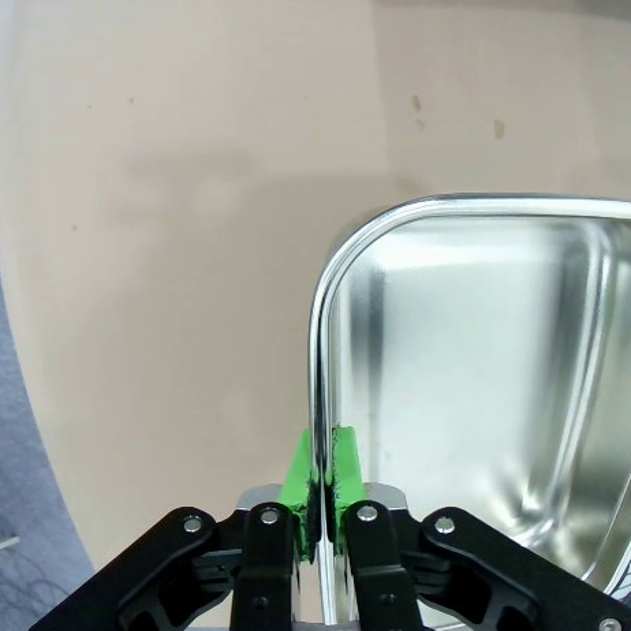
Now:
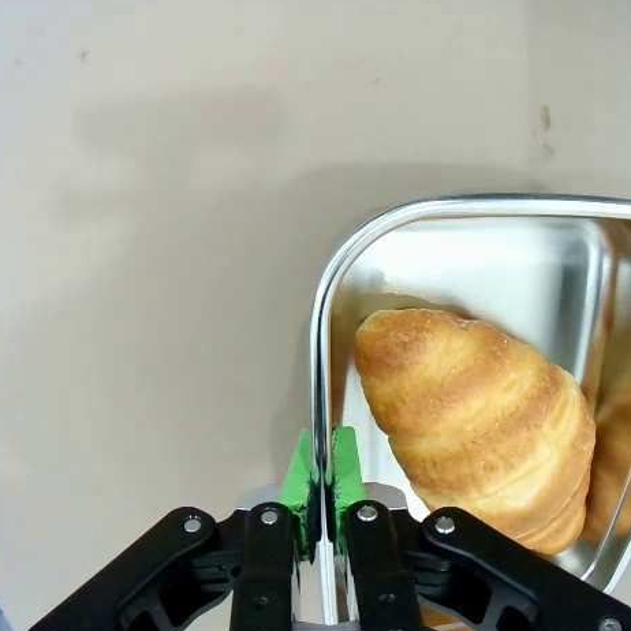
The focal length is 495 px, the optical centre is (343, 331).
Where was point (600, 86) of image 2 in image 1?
[454, 76]
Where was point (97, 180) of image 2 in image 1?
[148, 173]
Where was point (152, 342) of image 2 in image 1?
[186, 268]
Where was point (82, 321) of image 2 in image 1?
[142, 260]
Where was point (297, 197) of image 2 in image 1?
[267, 171]
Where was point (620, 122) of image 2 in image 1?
[473, 96]
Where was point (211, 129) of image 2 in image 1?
[213, 137]
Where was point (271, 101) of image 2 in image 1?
[246, 118]
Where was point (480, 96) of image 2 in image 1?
[371, 97]
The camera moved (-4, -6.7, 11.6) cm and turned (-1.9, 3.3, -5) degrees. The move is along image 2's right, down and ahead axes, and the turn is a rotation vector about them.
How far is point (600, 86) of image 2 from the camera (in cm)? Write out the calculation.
In image 1: (454, 76)
Lens distortion: too large to triangulate
Estimated depth ≈ 17.7 cm
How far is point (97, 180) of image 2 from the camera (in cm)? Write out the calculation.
In image 1: (148, 173)
Lens distortion: too large to triangulate
Estimated depth ≈ 17.4 cm
